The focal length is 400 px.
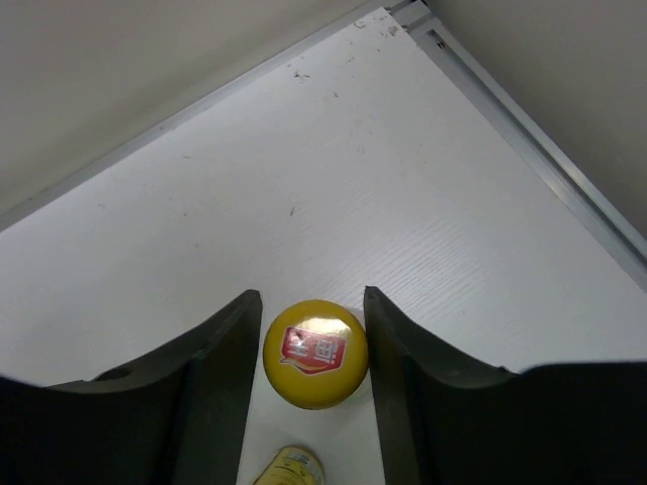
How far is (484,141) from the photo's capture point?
1.116ft

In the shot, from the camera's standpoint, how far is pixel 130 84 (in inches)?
13.80

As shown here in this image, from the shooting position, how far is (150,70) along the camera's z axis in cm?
34.9

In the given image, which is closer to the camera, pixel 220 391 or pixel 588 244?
pixel 220 391

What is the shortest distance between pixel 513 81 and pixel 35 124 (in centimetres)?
42.9

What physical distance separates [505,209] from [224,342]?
0.942 ft

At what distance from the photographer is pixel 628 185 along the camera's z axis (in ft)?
1.064

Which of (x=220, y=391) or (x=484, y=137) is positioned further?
(x=484, y=137)

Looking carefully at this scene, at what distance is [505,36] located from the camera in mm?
358

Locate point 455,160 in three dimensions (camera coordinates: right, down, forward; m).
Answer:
(0.111, -0.073, 0.338)

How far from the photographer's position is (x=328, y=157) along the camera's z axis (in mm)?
352

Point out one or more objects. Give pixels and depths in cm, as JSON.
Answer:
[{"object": "metal rail", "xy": [536, 152], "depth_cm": 34.1}, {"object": "yellow cap", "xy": [314, 352], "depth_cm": 11.8}]

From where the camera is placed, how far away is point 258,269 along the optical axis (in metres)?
0.329

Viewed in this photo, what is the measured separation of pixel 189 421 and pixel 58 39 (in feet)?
1.073

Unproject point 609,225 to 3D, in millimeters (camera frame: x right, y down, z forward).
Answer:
(228, -16, 316)

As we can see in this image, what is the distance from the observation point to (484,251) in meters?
0.314

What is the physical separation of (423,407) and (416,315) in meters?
0.251

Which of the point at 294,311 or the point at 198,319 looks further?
the point at 198,319
